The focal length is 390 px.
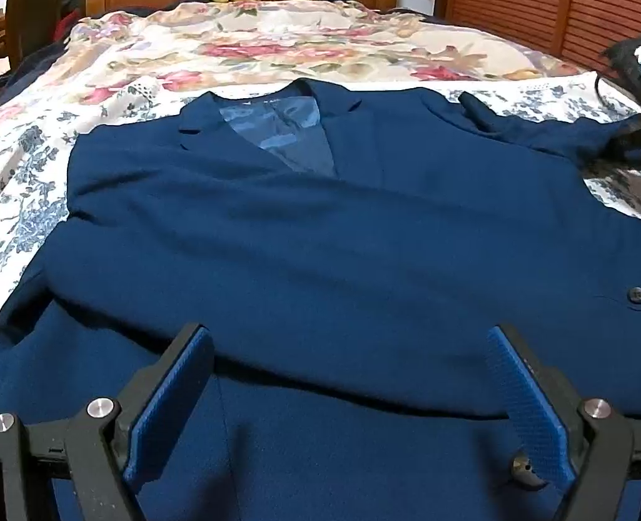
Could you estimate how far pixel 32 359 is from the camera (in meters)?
0.14

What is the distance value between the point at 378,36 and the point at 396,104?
0.68 metres

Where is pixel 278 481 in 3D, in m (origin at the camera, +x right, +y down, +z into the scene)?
(-0.016, 0.079, 0.121)

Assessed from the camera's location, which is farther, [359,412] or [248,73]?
[248,73]

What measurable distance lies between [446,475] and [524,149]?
324 millimetres

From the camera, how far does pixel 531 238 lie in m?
0.22

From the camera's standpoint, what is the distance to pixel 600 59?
712 mm

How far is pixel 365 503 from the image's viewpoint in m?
0.12

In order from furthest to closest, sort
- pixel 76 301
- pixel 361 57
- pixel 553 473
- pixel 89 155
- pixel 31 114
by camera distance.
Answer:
pixel 361 57
pixel 31 114
pixel 89 155
pixel 76 301
pixel 553 473

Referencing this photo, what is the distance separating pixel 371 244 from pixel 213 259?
8.5 centimetres

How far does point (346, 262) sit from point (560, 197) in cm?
21.1

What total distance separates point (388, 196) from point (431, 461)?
165 millimetres

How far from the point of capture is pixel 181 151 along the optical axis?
0.28m

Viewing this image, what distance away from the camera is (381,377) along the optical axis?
0.499 feet

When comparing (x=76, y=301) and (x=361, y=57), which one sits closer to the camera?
(x=76, y=301)

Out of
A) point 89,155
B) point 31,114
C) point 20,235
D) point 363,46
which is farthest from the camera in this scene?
point 363,46

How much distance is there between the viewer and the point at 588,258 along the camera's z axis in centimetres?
21.1

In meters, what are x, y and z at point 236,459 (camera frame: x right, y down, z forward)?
(-0.032, 0.073, 0.127)

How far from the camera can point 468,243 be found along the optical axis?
0.699ft

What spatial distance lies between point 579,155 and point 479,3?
3.794 feet

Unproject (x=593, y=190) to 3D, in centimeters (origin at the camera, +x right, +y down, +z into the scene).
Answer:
(27.4, -6.6, 31.4)

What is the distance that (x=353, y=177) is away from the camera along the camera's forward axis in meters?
0.30

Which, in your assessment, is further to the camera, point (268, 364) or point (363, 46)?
point (363, 46)
